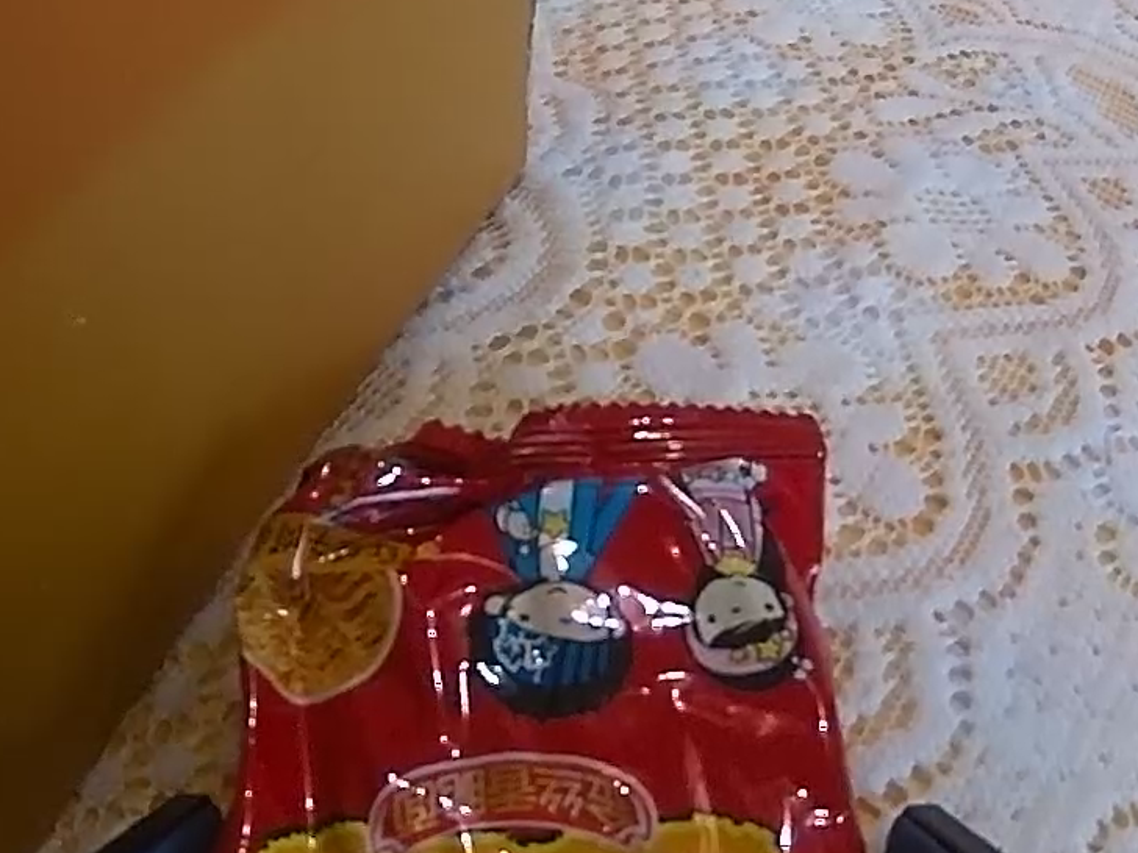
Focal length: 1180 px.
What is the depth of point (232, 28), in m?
0.127
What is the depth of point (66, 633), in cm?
14.2
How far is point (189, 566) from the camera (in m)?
0.166
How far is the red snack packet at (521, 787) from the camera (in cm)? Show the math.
True span: about 7.3 cm
Opposite edges: (238, 789), (851, 785)
Span in pixels = sqrt((851 - 238)^2 + (789 - 785)^2) = 613 px
Depth = focal length * true span / span in pixels = 1180 * 7.3 / 613 = 14.1 cm
